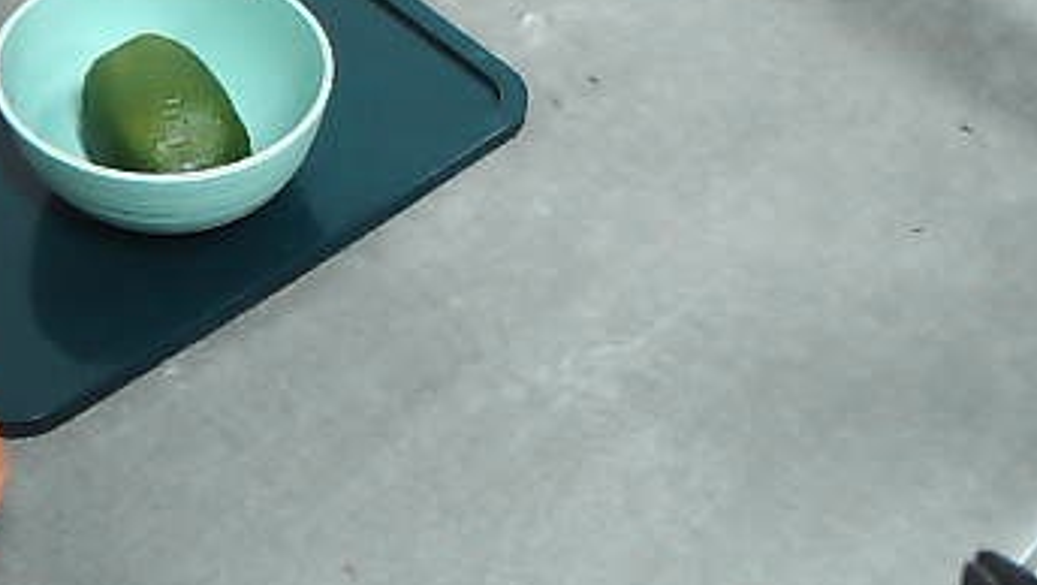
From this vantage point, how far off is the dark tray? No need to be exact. 575 millimeters.
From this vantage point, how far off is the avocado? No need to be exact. 501 millimeters.
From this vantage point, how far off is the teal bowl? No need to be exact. 518 millimeters.
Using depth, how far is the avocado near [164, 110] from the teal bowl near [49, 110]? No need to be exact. 50 millimeters.
